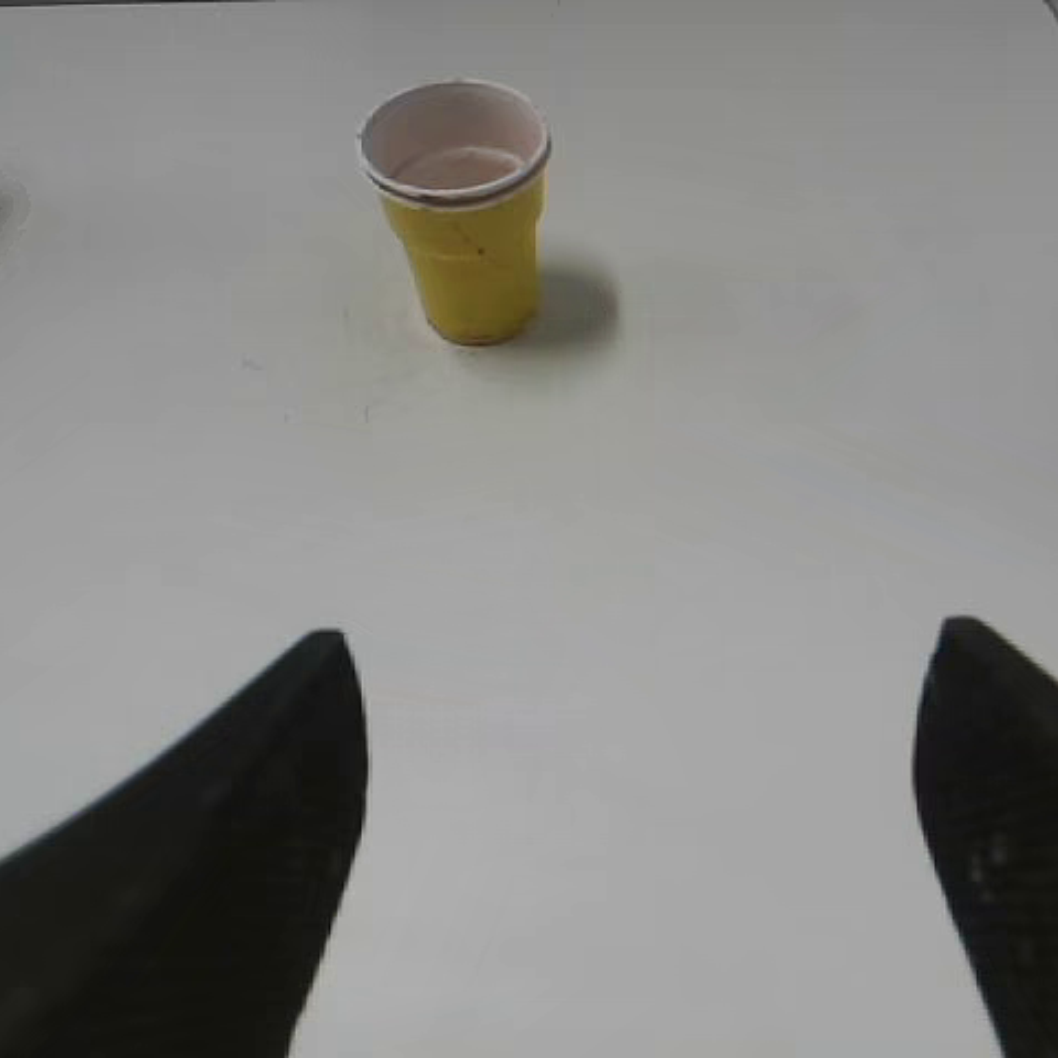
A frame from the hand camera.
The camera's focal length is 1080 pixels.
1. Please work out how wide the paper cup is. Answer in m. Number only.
0.057
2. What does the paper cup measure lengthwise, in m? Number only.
0.098
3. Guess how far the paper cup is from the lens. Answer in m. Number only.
0.381
